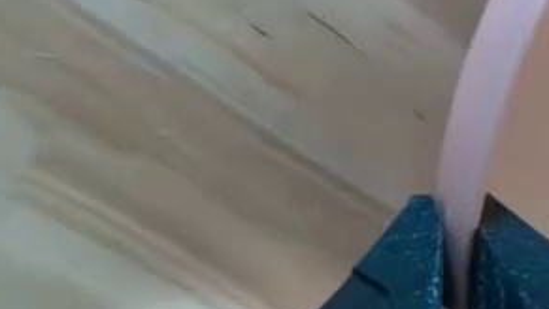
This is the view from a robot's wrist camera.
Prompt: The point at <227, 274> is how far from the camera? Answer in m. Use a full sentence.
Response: Seen from the camera, the point at <227, 274> lies at a depth of 0.211 meters.

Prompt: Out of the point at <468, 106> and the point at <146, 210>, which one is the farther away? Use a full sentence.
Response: Of the point at <468, 106> and the point at <146, 210>, the one farther from the camera is the point at <146, 210>.

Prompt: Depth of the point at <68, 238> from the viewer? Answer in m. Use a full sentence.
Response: The camera sees the point at <68, 238> at a depth of 0.205 meters.

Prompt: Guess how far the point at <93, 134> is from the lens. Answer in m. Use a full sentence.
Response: Relative to the camera, the point at <93, 134> sits at a depth of 0.194 meters.

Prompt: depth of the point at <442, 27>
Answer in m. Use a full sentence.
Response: Measured from the camera, the point at <442, 27> is 0.186 meters away.

